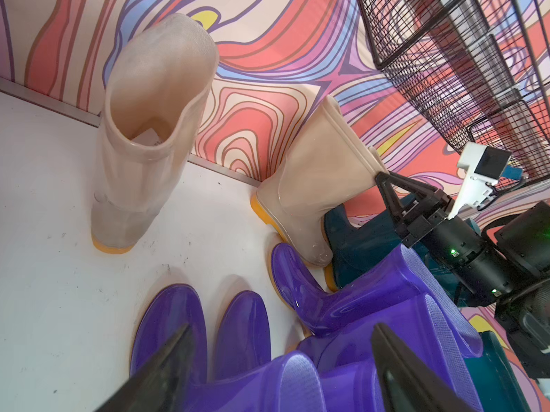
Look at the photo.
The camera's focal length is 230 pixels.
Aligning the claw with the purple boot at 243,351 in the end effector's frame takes 56 mm left and 238 mm down.
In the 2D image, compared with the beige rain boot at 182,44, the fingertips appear lower.
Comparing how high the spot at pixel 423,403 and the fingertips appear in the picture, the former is lower.
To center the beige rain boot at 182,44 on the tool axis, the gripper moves 84 mm left and 113 mm up.
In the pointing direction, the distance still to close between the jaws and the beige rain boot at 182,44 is 170 mm.
